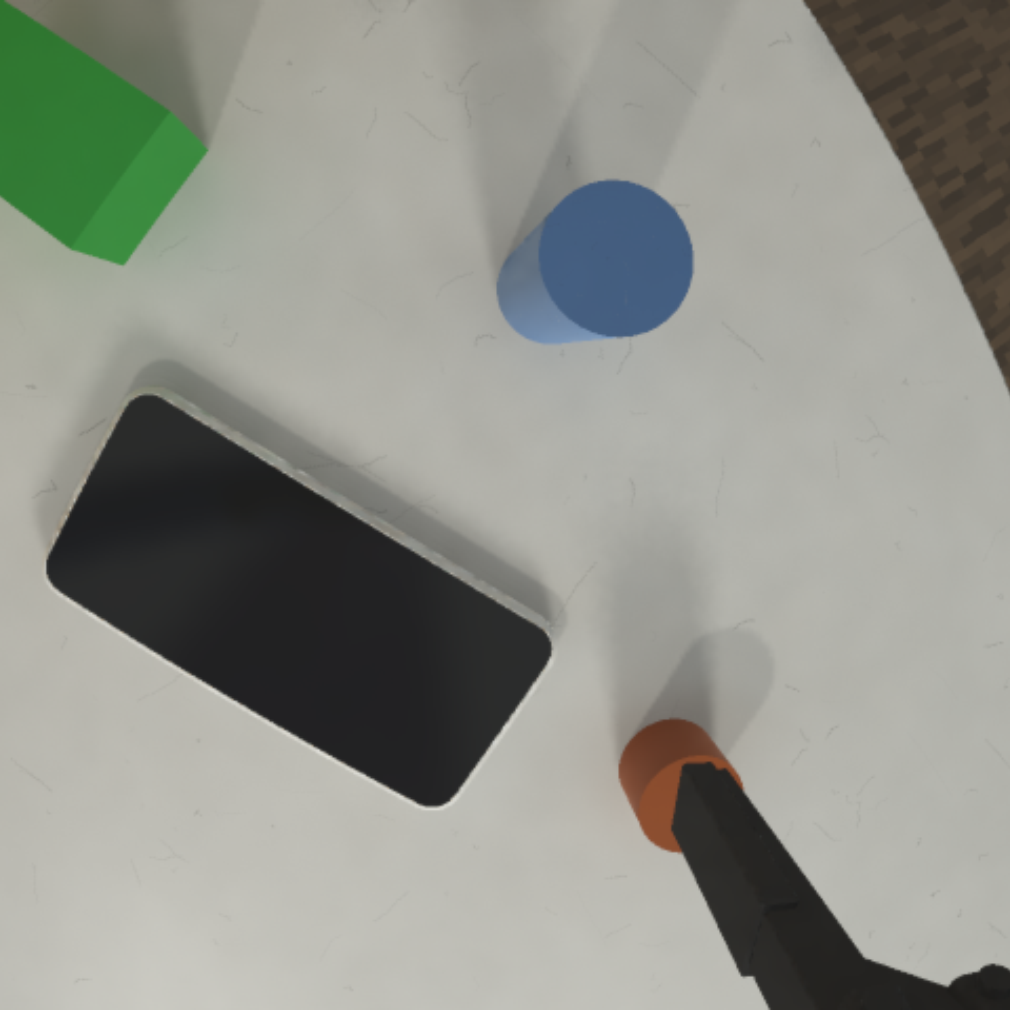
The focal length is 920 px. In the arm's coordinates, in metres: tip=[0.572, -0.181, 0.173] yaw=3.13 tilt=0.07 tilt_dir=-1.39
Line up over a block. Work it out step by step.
Block: at (43, 125)
Going straight down, the gripper lands at: (362, 590)
Offset right in the picture ≈ -0.080 m
Offset up in the picture ≈ 0.122 m
Picture right, in the arm's axes = (cos(yaw), sin(yaw)) = (cos(3.13), sin(3.13)) = (-1.000, 0.012)
Picture up, in the arm's axes = (-sin(yaw), cos(yaw)) = (-0.012, -1.000)
Move = offset right × picture right + offset up × picture up = -0.080 × (-1.000, 0.012) + 0.122 × (-0.012, -1.000) = (0.079, -0.123) m
Goal = tip + move = (0.572, -0.181) + (0.079, -0.123) = (0.651, -0.304) m
Distance to move = √(0.079² + (-0.123)²) = 0.146 m
Already lined up (within 0.02 m)? 0.146 ≥ 0.02, so no
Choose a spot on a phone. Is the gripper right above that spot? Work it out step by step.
Phone: at (295, 600)
Going straight down, the gripper lands at: (362, 590)
Offset right in the picture ≈ -0.019 m
Offset up in the picture ≈ -0.003 m
Picture right, in the arm's axes = (cos(yaw), sin(yaw)) = (cos(3.13), sin(3.13)) = (-1.000, 0.012)
Picture up, in the arm's axes = (-sin(yaw), cos(yaw)) = (-0.012, -1.000)
Move = offset right × picture right + offset up × picture up = -0.019 × (-1.000, 0.012) + (-0.003) × (-0.012, -1.000) = (0.019, 0.003) m
Goal = tip + move = (0.572, -0.181) + (0.019, 0.003) = (0.591, -0.178) m
Distance to move = √(0.019² + 0.003²) = 0.019 m
Lined up (within 0.02 m)? 0.019 < 0.02, so yes
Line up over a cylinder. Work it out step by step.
Cylinder: at (598, 268)
Going straight down, the gripper lands at: (362, 590)
Offset right in the picture ≈ 0.046 m
Offset up in the picture ≈ 0.083 m
Picture right, in the arm's axes = (cos(yaw), sin(yaw)) = (cos(3.13), sin(3.13)) = (-1.000, 0.012)
Picture up, in the arm's axes = (-sin(yaw), cos(yaw)) = (-0.012, -1.000)
Move = offset right × picture right + offset up × picture up = 0.046 × (-1.000, 0.012) + 0.083 × (-0.012, -1.000) = (-0.047, -0.082) m
Goal = tip + move = (0.572, -0.181) + (-0.047, -0.082) = (0.525, -0.263) m
Distance to move = √((-0.047)² + (-0.082)²) = 0.095 m
Already lined up (within 0.02 m)? 0.095 ≥ 0.02, so no
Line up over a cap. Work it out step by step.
Cap: at (659, 773)
Going straight down, the gripper lands at: (362, 590)
Offset right in the picture ≈ 0.084 m
Offset up in the picture ≈ -0.046 m
Picture right, in the arm's axes = (cos(yaw), sin(yaw)) = (cos(3.13), sin(3.13)) = (-1.000, 0.012)
Picture up, in the arm's axes = (-sin(yaw), cos(yaw)) = (-0.012, -1.000)
Move = offset right × picture right + offset up × picture up = 0.084 × (-1.000, 0.012) + (-0.046) × (-0.012, -1.000) = (-0.083, 0.047) m
Goal = tip + move = (0.572, -0.181) + (-0.083, 0.047) = (0.489, -0.134) m
Distance to move = √((-0.083)² + 0.047²) = 0.095 m
Already lined up (within 0.02 m)? 0.095 ≥ 0.02, so no
